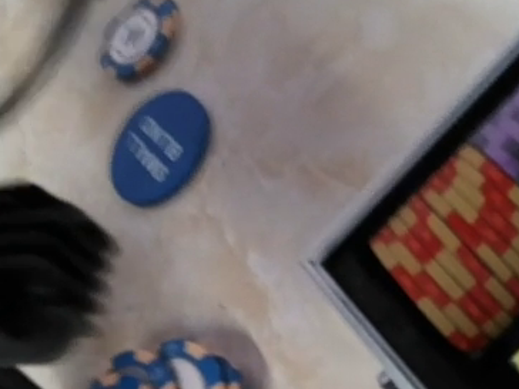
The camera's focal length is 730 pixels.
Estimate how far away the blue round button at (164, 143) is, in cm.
28.3
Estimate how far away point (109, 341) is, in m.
0.268
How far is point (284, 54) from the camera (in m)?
0.263
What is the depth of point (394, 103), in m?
0.231
